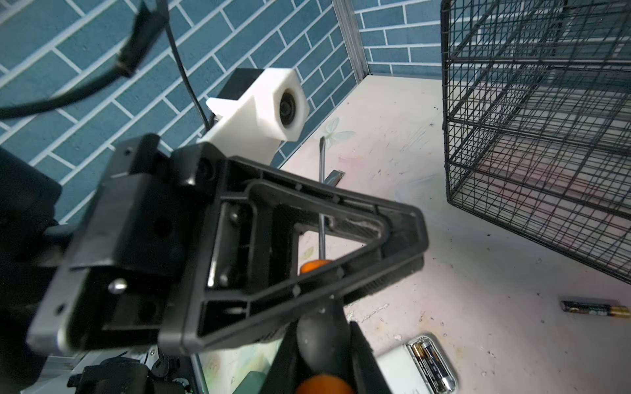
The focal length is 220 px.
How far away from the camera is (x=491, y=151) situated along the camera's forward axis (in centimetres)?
35.2

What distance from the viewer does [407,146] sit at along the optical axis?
0.435 metres

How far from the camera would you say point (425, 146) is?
0.418 meters

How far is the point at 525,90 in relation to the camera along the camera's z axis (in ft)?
1.264

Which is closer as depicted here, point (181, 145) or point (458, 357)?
point (458, 357)

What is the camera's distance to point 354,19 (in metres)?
0.579

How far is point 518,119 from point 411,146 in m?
0.165

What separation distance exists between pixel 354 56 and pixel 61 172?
69.2 centimetres

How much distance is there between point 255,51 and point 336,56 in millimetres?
242

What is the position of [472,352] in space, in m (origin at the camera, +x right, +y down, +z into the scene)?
(0.165, 0.149, 0.242)

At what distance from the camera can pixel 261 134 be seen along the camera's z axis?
12.1cm

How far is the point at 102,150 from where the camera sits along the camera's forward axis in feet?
1.314

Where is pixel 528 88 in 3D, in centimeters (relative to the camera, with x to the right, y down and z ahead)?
(35.9, -19.3, 38.6)

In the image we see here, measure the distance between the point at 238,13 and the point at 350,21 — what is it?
0.290 meters

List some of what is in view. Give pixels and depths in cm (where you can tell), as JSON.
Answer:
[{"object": "remote", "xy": [396, 368], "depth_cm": 25.1}, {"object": "orange-and-black-handled screwdriver", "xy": [319, 336]}]

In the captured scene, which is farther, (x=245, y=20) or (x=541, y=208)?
(x=245, y=20)

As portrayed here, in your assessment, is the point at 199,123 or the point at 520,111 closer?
the point at 520,111

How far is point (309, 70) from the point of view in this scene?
23.29 inches
